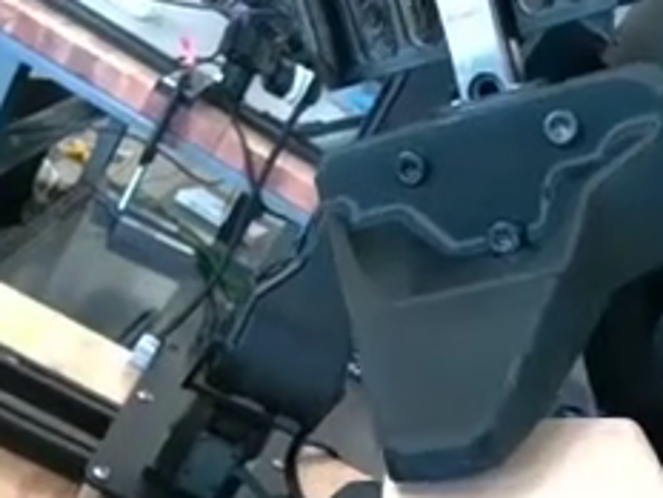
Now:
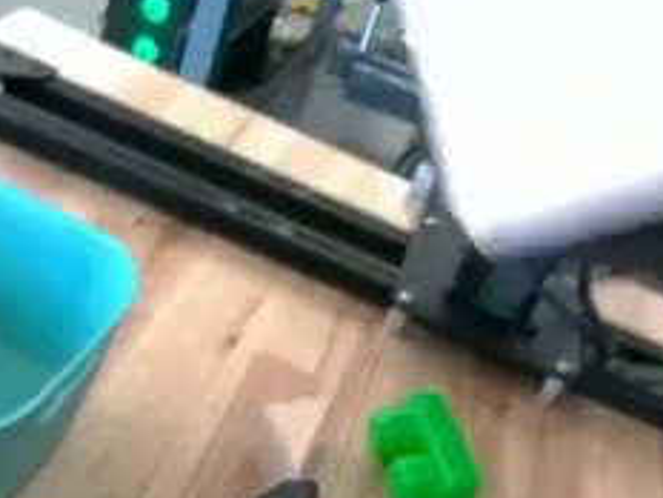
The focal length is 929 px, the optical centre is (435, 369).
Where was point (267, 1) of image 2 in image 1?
[35, 144]
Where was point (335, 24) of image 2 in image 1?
[105, 175]
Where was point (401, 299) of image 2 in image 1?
[95, 475]
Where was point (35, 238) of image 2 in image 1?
out of view
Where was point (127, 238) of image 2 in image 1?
out of view
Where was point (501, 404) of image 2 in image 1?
out of view
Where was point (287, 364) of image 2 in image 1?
out of view
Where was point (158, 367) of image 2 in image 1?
out of view
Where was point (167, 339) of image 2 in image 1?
out of view
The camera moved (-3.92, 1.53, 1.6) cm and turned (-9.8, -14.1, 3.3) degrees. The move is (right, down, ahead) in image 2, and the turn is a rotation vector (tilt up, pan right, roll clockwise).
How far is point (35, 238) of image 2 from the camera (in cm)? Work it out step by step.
Match in image 1: out of view, so can't triangulate
Depth ≈ 40.6 cm
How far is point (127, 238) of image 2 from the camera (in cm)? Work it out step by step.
Match in image 1: out of view, so can't triangulate
Depth ≈ 54.0 cm
